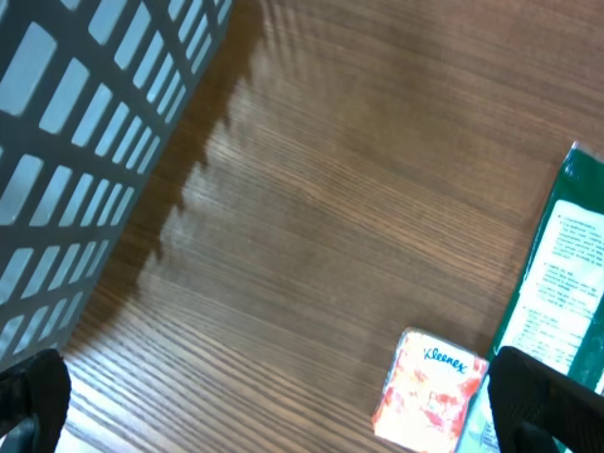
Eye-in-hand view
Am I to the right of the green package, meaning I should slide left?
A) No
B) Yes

A) No

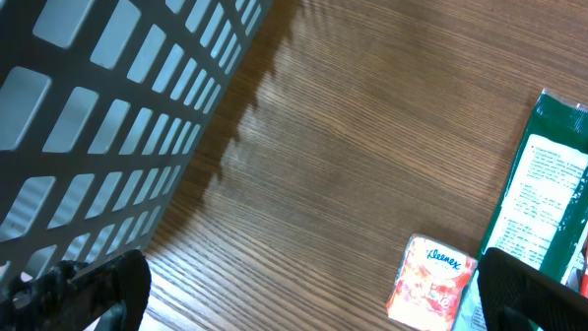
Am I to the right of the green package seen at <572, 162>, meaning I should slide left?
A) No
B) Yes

A) No

